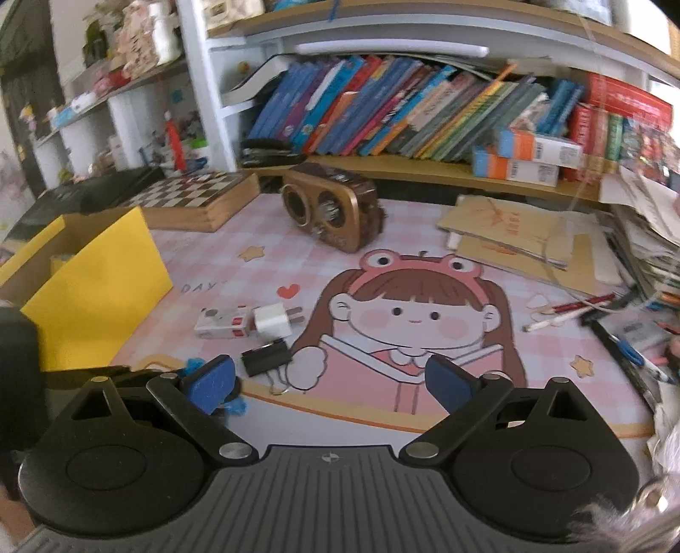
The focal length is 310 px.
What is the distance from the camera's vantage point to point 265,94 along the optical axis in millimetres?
540

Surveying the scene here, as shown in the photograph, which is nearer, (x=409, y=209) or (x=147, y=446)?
(x=147, y=446)

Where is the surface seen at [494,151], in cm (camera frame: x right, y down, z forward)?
(25.4, -20.0, 40.8)

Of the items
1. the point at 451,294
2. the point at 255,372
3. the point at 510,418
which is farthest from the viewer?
the point at 451,294

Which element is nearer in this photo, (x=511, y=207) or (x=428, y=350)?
(x=428, y=350)

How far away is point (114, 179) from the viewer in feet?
2.221

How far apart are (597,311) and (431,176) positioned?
0.315 meters

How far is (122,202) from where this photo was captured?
569 millimetres

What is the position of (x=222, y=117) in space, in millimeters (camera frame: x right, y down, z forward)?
(-190, -300, 499)

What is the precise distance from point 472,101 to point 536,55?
0.191 m

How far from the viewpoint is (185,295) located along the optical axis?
35.1 cm

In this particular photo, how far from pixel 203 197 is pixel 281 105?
0.233 m

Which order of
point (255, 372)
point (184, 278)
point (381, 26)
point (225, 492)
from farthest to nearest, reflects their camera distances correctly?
point (381, 26) > point (184, 278) > point (255, 372) > point (225, 492)

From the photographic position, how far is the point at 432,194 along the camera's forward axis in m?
0.486

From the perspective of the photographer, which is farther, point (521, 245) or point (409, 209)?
point (409, 209)

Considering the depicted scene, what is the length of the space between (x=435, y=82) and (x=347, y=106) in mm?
157

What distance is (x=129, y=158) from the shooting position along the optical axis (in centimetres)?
72.0

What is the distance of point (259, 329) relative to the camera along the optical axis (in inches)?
10.46

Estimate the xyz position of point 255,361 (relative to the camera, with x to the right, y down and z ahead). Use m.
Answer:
(-0.059, 0.064, 0.248)

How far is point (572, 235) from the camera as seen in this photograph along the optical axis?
0.332 m

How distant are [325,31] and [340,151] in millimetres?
289

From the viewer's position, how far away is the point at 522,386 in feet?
0.684

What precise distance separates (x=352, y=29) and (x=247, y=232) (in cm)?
44.5
